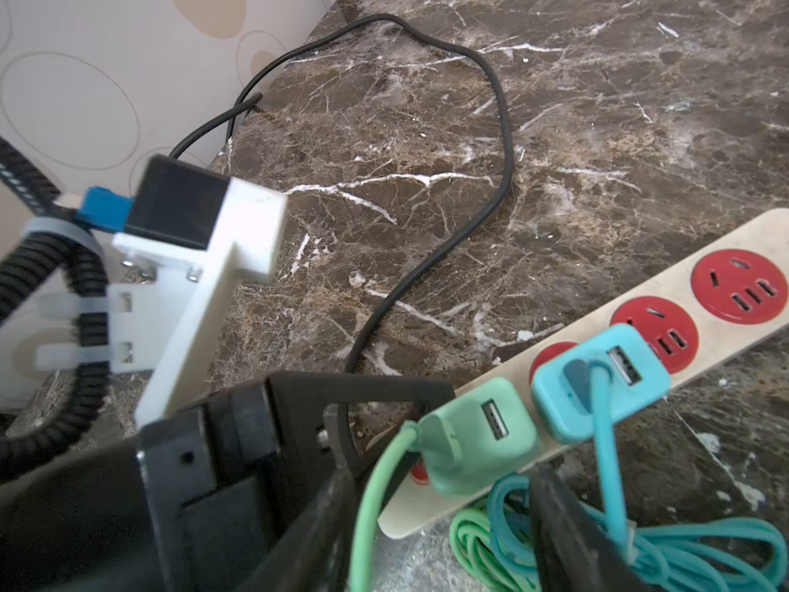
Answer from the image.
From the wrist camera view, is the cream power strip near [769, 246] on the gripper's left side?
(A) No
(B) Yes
(A)
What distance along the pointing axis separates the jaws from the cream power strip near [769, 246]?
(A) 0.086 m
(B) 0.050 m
(A)
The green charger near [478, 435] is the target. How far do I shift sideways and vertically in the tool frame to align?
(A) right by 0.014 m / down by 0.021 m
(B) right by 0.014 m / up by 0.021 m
(A)
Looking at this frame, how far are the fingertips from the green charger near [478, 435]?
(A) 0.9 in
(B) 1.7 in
(B)
